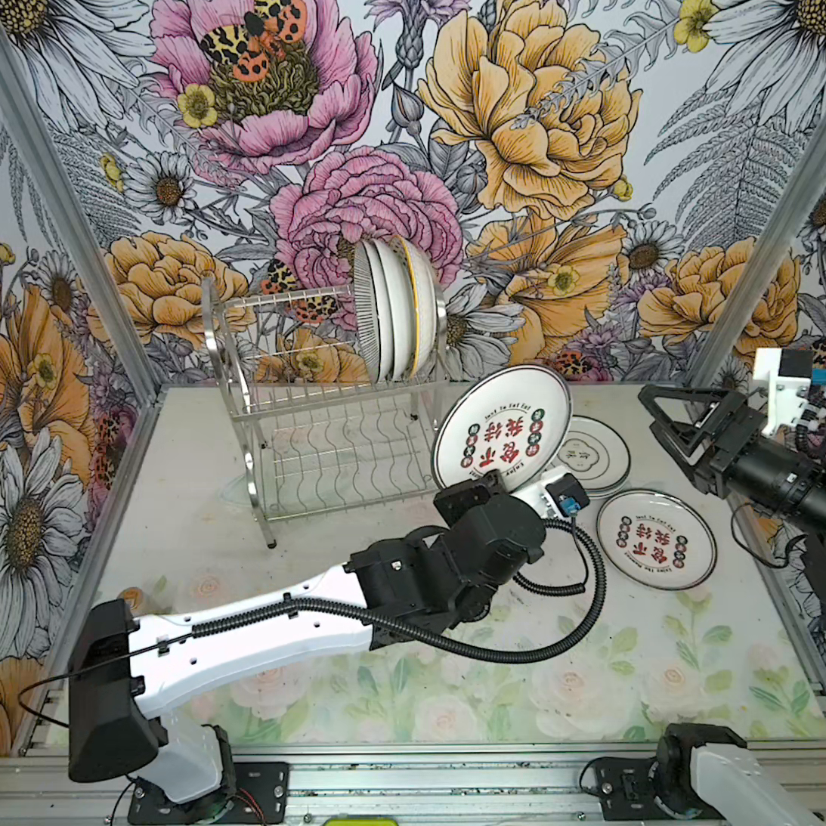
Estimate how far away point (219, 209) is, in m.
0.973
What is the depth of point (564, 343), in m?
1.206
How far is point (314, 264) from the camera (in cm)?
105.1
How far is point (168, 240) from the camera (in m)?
1.015
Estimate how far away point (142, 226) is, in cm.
98.8
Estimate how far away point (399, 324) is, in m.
0.740
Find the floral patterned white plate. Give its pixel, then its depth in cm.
(646, 533), 100.8 cm
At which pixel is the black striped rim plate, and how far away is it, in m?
(370, 286), 0.723 m
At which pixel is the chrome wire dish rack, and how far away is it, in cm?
(279, 307), 112.6 cm
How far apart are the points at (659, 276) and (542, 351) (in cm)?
26.2
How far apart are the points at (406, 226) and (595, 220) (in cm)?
32.6
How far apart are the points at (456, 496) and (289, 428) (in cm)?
58.8
